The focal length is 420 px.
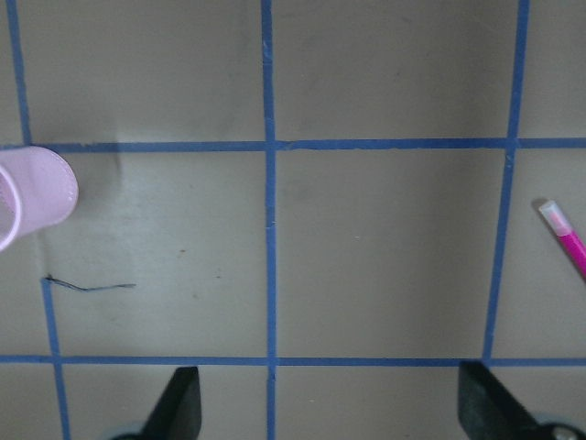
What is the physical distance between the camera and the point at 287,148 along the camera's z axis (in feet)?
1.384

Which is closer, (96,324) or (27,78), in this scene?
(27,78)

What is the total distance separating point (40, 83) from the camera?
41.3 centimetres

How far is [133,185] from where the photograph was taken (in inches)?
17.07

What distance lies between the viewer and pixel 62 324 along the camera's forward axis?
1.540 feet

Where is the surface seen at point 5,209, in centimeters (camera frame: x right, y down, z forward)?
(-29.2, -0.8, 42.0)

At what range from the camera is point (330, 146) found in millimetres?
421

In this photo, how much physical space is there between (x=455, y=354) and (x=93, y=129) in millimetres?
450

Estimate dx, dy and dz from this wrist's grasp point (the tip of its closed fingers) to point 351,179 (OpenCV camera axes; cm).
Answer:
(4.2, -9.8, 26.8)

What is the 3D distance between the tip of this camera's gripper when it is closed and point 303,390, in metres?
0.350

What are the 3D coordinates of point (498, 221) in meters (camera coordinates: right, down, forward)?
(0.205, 0.004, 0.434)

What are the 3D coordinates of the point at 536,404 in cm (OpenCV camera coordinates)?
(27.1, 21.4, 48.0)

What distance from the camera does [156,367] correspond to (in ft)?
1.572

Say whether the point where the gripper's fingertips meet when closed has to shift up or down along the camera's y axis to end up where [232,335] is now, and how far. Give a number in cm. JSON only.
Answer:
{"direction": "down", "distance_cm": 7.1}

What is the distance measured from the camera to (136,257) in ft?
1.478

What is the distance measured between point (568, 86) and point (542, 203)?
0.377 feet

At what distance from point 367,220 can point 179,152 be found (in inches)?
7.97

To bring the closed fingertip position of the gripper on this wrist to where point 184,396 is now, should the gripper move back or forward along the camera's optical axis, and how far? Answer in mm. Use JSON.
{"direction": "back", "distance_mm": 34}

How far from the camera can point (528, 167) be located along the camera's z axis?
1.382 feet

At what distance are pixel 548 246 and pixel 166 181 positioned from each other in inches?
15.75

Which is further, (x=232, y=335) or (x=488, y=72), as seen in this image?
(x=232, y=335)

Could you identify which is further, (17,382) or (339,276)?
(17,382)

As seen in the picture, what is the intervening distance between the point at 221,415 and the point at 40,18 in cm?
45.6

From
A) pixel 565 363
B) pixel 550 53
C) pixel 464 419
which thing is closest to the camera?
pixel 464 419

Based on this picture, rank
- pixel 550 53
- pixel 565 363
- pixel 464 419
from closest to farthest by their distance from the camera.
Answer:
pixel 464 419 < pixel 550 53 < pixel 565 363

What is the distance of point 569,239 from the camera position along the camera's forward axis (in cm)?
43.0

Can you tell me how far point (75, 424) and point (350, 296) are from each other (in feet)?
1.182
